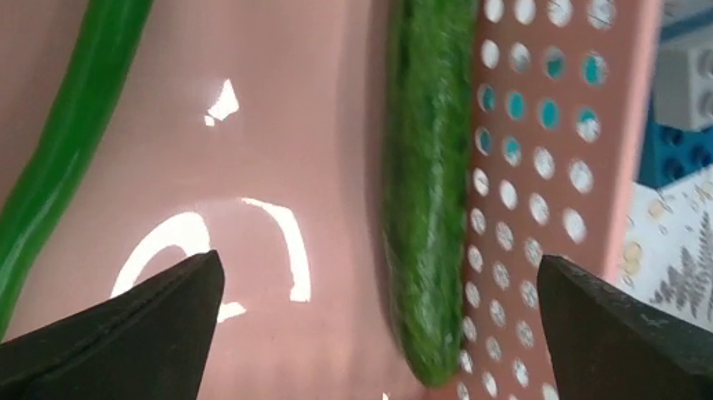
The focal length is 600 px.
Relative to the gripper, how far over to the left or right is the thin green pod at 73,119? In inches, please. 3 inches left
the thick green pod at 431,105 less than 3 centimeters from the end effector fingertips nope
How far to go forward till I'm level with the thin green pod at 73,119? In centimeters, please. 4 centimeters
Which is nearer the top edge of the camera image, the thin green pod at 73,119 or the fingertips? the thin green pod at 73,119
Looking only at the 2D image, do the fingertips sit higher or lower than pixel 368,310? higher
